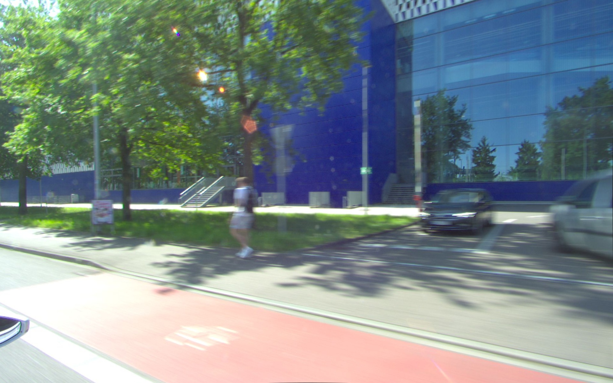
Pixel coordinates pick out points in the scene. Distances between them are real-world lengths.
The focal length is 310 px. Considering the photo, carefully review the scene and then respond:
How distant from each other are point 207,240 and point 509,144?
87.3 feet

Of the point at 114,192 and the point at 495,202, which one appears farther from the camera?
the point at 114,192

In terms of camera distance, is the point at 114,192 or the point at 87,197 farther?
the point at 87,197

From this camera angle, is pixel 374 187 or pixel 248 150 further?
pixel 374 187

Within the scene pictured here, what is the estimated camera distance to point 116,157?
67.6 feet

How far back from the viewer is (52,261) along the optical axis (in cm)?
754

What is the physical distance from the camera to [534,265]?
19.4 feet

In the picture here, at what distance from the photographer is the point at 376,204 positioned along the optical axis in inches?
1018

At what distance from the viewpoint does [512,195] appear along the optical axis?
25.9 metres

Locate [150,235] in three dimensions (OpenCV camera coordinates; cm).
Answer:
(-530, 124, 1064)

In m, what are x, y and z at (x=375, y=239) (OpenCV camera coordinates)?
(2.21, 1.29, 10.02)

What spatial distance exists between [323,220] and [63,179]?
57.0m

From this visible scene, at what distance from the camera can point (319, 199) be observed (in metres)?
25.3

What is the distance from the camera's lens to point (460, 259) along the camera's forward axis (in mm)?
6648

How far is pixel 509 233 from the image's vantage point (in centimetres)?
1058

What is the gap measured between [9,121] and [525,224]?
3396 cm

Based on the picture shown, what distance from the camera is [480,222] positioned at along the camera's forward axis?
10.4 m

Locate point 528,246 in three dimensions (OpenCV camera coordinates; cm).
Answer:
(563, 121, 796)

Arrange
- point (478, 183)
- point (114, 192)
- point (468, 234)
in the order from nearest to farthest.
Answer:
1. point (468, 234)
2. point (478, 183)
3. point (114, 192)

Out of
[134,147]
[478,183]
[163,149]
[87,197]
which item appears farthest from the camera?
[87,197]

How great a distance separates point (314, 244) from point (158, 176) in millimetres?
18821

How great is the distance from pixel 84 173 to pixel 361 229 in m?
54.2

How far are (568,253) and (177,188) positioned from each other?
37479 millimetres
